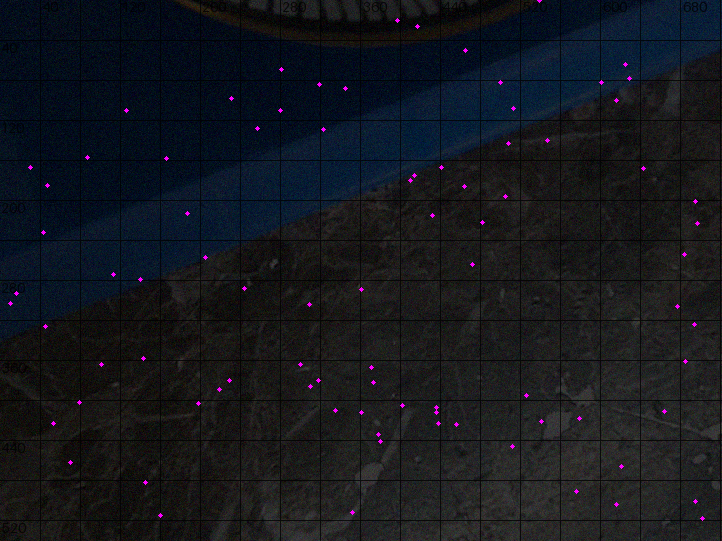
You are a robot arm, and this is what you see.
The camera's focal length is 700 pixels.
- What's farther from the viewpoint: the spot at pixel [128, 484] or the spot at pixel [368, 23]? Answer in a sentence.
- Between the spot at pixel [368, 23] and the spot at pixel [128, 484], the one that lies farther from the camera is the spot at pixel [128, 484].
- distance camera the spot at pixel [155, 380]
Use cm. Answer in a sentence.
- From where the picture was taken, the spot at pixel [155, 380] is about 21.9 cm away.
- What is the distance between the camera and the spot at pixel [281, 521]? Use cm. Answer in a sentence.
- In camera coordinates, the spot at pixel [281, 521] has a depth of 22.8 cm.
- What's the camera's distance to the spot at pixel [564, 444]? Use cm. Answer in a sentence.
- Judging by eye, the spot at pixel [564, 444] is 23.6 cm from the camera.
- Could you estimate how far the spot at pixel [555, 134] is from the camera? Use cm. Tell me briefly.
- The spot at pixel [555, 134] sits 22.5 cm from the camera.
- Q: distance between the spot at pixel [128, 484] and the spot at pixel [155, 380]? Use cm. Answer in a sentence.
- The distance from the spot at pixel [128, 484] to the spot at pixel [155, 380] is 3.1 cm.
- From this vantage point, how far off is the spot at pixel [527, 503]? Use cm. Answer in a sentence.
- The camera sees the spot at pixel [527, 503] at a depth of 23.7 cm.
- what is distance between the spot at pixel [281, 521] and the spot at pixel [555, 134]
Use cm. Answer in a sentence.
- A straight line from the spot at pixel [281, 521] to the spot at pixel [555, 134] would be 14.5 cm long.
